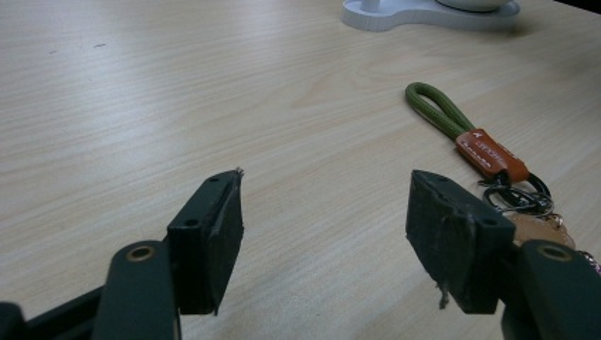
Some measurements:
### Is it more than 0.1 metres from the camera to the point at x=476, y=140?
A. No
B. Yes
B

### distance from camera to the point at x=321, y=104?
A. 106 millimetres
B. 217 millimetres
B

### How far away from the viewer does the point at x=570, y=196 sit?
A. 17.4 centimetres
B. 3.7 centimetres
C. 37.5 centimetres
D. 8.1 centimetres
A

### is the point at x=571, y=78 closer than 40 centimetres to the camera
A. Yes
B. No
A

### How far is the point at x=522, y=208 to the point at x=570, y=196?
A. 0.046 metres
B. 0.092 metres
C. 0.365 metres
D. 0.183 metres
A

